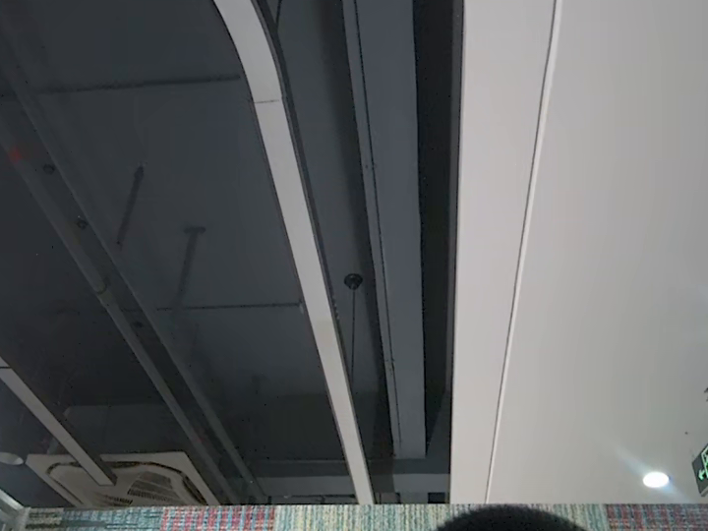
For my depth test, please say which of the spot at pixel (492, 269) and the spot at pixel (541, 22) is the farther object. spot at pixel (492, 269)
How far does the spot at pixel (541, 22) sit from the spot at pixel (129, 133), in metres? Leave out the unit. 1.98
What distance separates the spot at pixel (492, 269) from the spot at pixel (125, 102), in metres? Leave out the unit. 1.68
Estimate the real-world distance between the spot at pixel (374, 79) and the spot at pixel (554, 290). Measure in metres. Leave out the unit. 0.92
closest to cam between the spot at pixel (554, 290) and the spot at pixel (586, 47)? spot at pixel (586, 47)
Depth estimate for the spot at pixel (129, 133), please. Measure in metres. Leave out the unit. 2.96
